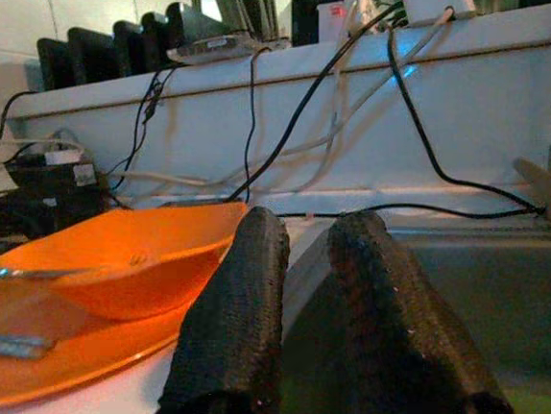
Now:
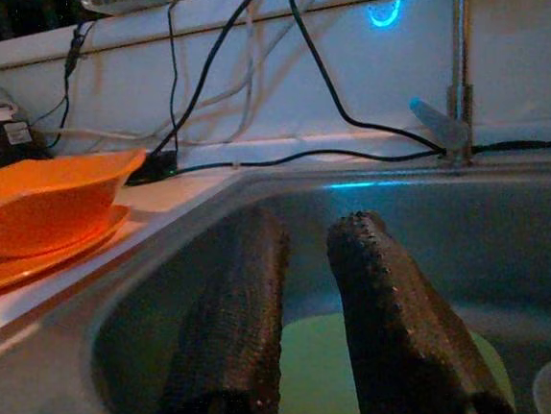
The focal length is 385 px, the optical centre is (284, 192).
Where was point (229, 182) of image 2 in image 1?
[310, 238]
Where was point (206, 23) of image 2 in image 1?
[290, 74]
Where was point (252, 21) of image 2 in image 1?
[339, 73]
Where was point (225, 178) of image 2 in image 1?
[301, 231]
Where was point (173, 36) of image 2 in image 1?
[253, 85]
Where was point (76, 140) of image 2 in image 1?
[139, 183]
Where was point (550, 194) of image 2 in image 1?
out of view
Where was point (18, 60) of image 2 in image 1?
[91, 103]
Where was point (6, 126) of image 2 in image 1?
[74, 168]
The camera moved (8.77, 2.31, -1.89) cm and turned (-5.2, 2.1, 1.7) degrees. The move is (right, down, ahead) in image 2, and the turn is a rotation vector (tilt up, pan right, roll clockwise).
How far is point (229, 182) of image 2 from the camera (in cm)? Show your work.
In image 1: (310, 238)
Lens distortion: small
Without the rotation = (310, 238) rotated by (5.2, -2.1, -1.7) degrees = (297, 202)
Shift in x = 297 − 229 = 68 px
Pixels from centre = 297 − 284 = 13 px
Depth = (focal length × move right − pixels from centre × move ahead) ÷ shift = (385 × 8.77 − 13 × (-1.89)) ÷ 68 = (3376.45 − (-24.57)) ÷ 68 = 3401.02 ÷ 68 = 50.0 cm
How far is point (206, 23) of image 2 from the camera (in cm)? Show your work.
In image 1: (290, 74)
Lens distortion: small
Without the rotation = (290, 74) rotated by (5.2, -2.1, -1.7) degrees = (272, 35)
Shift in x = 272 − 206 = 66 px
Pixels from centre = 272 − 284 = -12 px
Depth = (focal length × move right − pixels from centre × move ahead) ÷ shift = (385 × 8.77 − (-12) × (-1.89)) ÷ 66 = (3376.45 − 22.68) ÷ 66 = 3353.77 ÷ 66 = 50.8 cm
